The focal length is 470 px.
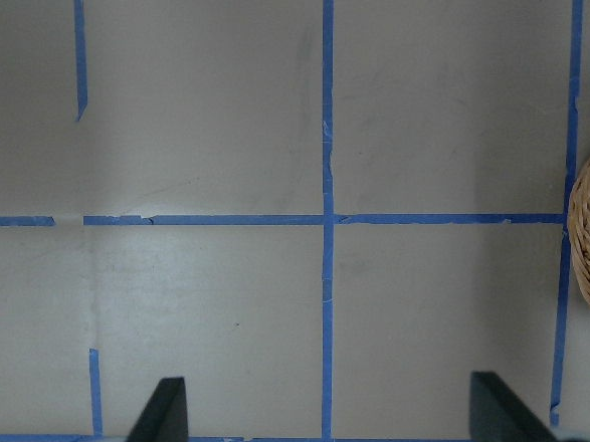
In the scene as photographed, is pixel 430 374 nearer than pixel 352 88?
No

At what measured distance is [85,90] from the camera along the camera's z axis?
1.495 ft

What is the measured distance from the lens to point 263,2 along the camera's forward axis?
44.1cm

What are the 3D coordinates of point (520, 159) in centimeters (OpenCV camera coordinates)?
(21.7, -6.0, 45.3)

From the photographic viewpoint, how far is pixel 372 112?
45.1 cm

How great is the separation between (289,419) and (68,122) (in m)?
0.377

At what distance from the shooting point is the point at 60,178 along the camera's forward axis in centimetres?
46.7

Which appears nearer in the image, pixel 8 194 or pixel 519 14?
pixel 519 14

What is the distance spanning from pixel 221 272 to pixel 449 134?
0.862 ft

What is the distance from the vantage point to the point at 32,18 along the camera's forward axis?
1.472 ft

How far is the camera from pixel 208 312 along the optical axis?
0.480m

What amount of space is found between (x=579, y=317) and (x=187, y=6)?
1.616ft

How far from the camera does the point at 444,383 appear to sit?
48.3cm

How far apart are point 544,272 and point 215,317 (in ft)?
1.091

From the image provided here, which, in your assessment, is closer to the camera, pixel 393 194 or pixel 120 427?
pixel 393 194

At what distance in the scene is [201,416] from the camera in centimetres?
49.4

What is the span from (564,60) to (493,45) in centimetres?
6.9

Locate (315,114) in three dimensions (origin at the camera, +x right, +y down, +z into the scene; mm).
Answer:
(19, -104, 452)

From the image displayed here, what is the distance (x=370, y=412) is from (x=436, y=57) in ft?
1.185

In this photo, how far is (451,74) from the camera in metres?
0.445

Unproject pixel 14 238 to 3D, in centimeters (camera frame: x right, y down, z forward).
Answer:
(-28.7, 1.8, 47.6)
